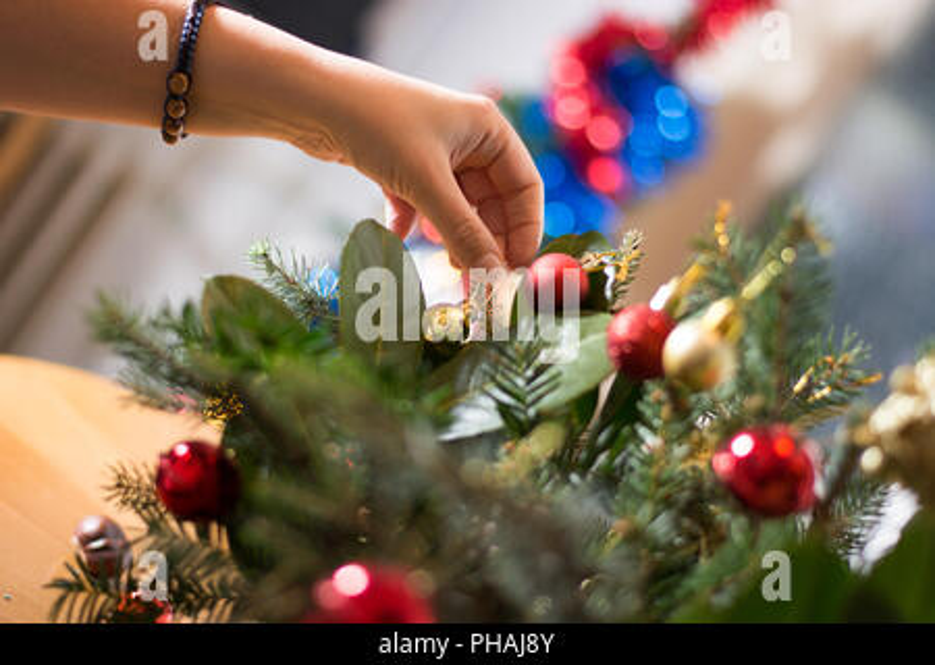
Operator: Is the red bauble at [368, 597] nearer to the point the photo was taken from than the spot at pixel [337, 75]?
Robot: yes
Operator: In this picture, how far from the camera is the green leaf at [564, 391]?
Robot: around 44.2 cm
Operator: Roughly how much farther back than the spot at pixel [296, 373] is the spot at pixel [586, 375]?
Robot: around 8.7 cm
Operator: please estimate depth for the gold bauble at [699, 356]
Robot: around 39.7 cm
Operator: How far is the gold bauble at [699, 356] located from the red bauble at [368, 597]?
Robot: around 15.9 cm
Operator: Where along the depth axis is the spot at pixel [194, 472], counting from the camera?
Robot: around 41.8 cm
